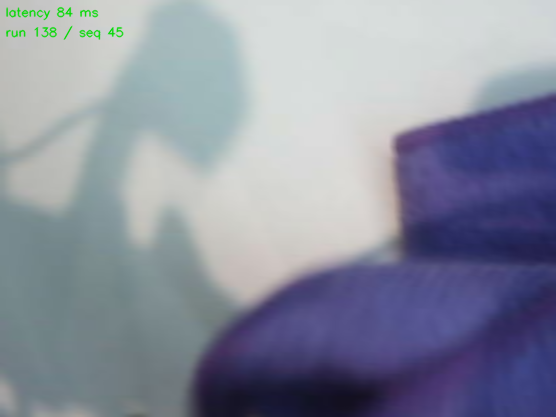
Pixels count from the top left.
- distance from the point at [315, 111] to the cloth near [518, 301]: 3.5 in
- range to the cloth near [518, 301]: 5.1 in
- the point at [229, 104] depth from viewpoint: 8.1 in
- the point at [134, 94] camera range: 8.7 in
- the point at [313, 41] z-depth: 7.6 in
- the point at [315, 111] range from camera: 7.6 in
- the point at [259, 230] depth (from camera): 7.9 in
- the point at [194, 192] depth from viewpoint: 8.3 in
